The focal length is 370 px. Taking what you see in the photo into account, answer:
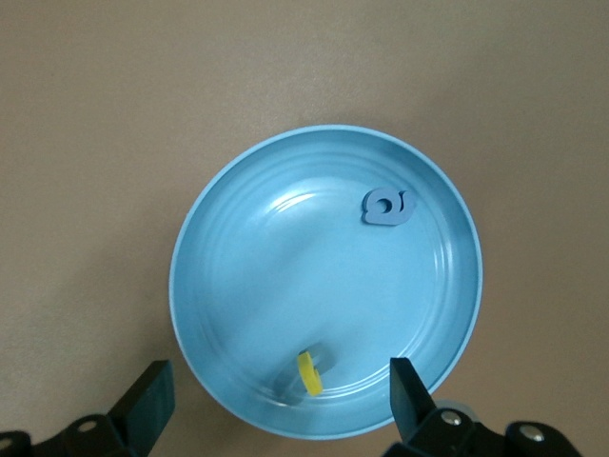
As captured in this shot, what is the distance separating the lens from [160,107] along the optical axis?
8.86 inches

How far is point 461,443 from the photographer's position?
0.307 ft

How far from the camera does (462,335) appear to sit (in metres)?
0.246

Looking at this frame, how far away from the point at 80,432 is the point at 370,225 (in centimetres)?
19.2

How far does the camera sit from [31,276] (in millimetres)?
222

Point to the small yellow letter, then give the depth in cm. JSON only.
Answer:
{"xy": [307, 371], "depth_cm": 23.2}

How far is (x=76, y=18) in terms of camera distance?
21.3cm

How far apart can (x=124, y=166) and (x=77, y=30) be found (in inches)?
3.20

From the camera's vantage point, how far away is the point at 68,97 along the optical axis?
21.6 centimetres

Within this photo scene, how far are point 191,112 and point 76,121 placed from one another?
67mm

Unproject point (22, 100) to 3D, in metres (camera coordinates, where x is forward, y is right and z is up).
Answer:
(0.212, -0.165, 0.075)

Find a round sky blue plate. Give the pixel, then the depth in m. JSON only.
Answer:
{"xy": [233, 295], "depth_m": 0.239}

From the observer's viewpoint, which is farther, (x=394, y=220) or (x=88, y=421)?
(x=394, y=220)

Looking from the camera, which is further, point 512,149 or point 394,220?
point 512,149

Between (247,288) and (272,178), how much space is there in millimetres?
73

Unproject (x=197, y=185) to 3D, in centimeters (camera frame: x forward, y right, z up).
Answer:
(23.3, -6.9, 2.8)

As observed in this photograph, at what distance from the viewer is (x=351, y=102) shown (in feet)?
0.801

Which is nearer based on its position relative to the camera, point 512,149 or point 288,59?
point 288,59

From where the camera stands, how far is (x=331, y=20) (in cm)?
23.7
